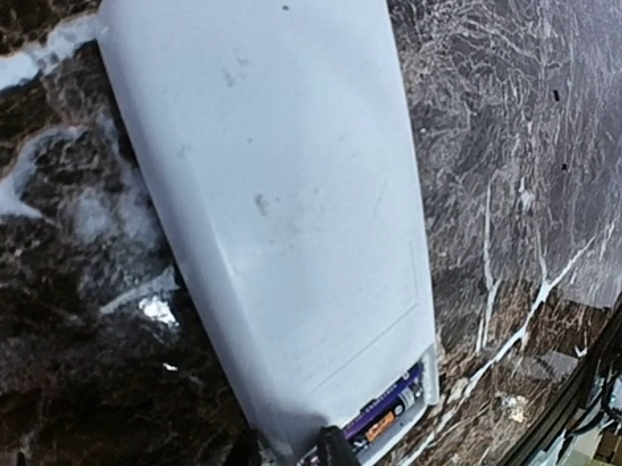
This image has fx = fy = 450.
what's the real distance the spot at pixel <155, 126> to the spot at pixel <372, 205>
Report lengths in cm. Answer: Roughly 4.5 centimeters
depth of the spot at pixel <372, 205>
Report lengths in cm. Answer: Roughly 8.7 centimeters
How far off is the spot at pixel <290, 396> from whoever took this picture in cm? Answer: Roughly 8.5 centimeters
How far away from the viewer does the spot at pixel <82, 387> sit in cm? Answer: Roughly 7.5 centimeters
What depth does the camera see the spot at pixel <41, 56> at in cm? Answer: Roughly 6.0 centimeters
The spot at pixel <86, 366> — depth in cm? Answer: Roughly 7.5 centimeters
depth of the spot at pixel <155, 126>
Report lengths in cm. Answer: Roughly 5.9 centimeters
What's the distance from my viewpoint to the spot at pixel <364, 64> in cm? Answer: Roughly 7.8 centimeters
